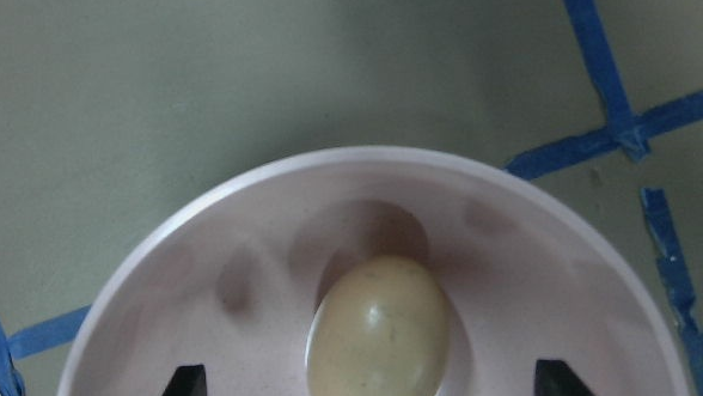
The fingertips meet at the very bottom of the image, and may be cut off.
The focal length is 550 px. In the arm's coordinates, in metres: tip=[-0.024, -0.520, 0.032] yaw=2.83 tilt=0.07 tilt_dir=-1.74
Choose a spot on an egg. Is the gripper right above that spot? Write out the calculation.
Egg: at (377, 340)
Going straight down, the gripper lands at: (366, 378)
Error right in the picture ≈ 0.003 m
Error up in the picture ≈ 0.010 m
Picture right, in the arm's axes = (cos(yaw), sin(yaw)) = (cos(2.83), sin(2.83)) = (-0.952, 0.307)
Picture up, in the arm's axes = (-sin(yaw), cos(yaw)) = (-0.307, -0.952)
Move = error right × picture right + error up × picture up = 0.003 × (-0.952, 0.307) + 0.010 × (-0.307, -0.952) = (-0.006, -0.009) m
Goal = tip + move = (-0.024, -0.520) + (-0.006, -0.009) = (-0.030, -0.529) m
Distance to move = √((-0.006)² + (-0.009)²) = 0.011 m
Lined up (within 0.02 m)? 0.011 < 0.02, so yes
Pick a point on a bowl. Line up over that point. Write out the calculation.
Bowl: at (220, 291)
Going straight down, the gripper lands at: (366, 378)
Error right in the picture ≈ -0.047 m
Error up in the picture ≈ 0.021 m
Picture right, in the arm's axes = (cos(yaw), sin(yaw)) = (cos(2.83), sin(2.83)) = (-0.952, 0.307)
Picture up, in the arm's axes = (-sin(yaw), cos(yaw)) = (-0.307, -0.952)
Move = error right × picture right + error up × picture up = -0.047 × (-0.952, 0.307) + 0.021 × (-0.307, -0.952) = (0.038, -0.034) m
Goal = tip + move = (-0.024, -0.520) + (0.038, -0.034) = (0.014, -0.554) m
Distance to move = √(0.038² + (-0.034)²) = 0.051 m
Lined up already (within 0.02 m)? 0.051 ≥ 0.02, so no
